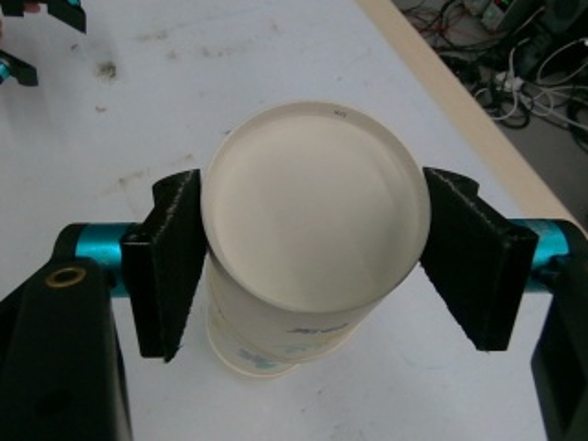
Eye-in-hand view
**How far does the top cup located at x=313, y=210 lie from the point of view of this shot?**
From the lens, the top cup located at x=313, y=210 is about 10.1 cm away.

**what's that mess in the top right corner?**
it's a tangle of cables and wires beyond the table edge.

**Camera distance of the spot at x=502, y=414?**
From where the picture was taken, the spot at x=502, y=414 is about 33.7 cm away.

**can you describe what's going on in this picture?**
a black gripper with teal parts has its two jaws around a pale paper cup that's upside down, with more of the stack showing below it. it's over a white, slightly smudged tabletop with a light wood-coloured edge, and there's a tangle of cables off to the side.

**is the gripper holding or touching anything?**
yes, its black jaws are on either side of an upside-down paper cup.

